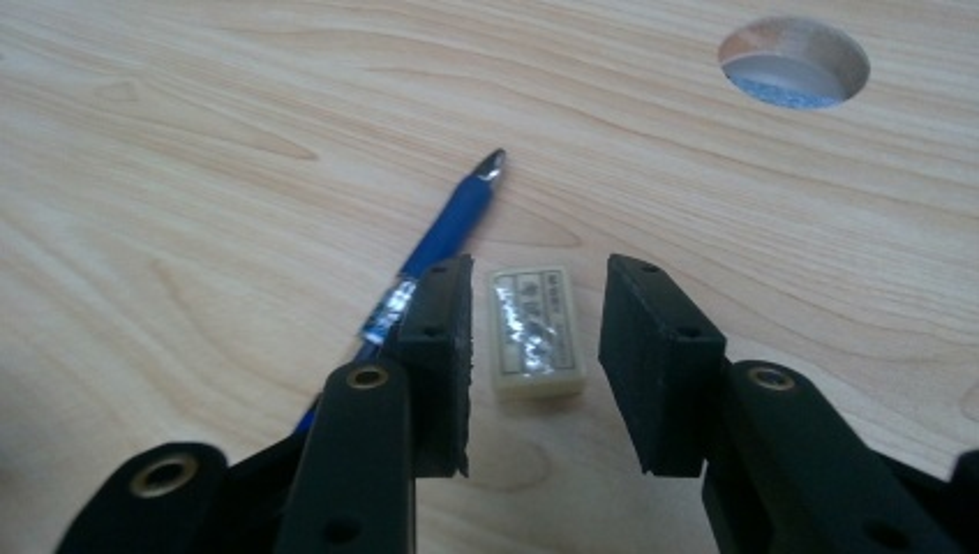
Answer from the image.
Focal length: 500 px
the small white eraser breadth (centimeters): 1.9
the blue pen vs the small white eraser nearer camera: small white eraser
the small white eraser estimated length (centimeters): 3.3
